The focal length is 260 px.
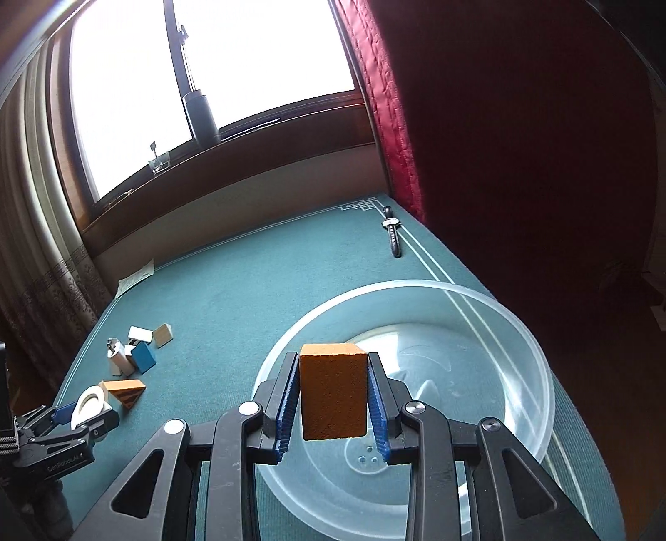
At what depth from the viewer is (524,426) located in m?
0.13

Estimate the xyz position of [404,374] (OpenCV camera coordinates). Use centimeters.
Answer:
(5.9, 7.0, 20.5)

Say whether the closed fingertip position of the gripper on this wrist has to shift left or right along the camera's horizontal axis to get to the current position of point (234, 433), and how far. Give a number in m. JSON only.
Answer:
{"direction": "left", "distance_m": 0.030}

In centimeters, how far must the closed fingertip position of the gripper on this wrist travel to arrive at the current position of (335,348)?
2.0

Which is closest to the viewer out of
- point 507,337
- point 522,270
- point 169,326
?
point 507,337

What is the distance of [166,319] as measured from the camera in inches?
14.49

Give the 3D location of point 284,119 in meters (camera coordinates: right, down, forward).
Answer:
(-0.131, -0.443, 0.540)

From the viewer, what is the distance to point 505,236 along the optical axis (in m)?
0.43

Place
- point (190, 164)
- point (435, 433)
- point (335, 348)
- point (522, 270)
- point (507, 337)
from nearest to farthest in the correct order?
point (435, 433) → point (335, 348) → point (507, 337) → point (522, 270) → point (190, 164)

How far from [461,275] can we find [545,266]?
0.43 metres

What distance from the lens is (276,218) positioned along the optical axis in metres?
0.64

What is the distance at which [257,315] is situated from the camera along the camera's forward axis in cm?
32.0

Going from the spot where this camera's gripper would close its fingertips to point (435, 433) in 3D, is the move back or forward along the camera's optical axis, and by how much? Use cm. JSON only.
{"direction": "back", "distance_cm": 6.6}

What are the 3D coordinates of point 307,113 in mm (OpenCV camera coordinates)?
(-74, -473, 557)

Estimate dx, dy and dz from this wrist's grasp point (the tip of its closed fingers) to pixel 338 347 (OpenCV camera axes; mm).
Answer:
(0, -12, -16)

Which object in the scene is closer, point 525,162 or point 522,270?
point 525,162

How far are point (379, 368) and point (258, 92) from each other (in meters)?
0.81

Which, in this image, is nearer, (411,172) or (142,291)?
(411,172)

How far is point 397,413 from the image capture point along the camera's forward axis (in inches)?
2.95

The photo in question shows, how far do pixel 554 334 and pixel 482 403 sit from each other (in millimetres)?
733

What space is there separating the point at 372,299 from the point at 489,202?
0.34 m

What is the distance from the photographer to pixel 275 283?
0.37 m

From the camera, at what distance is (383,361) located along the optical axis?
22.3 cm

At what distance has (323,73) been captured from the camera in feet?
1.83

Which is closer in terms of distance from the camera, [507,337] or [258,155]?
[507,337]

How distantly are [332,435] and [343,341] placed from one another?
0.498ft

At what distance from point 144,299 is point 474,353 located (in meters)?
0.61
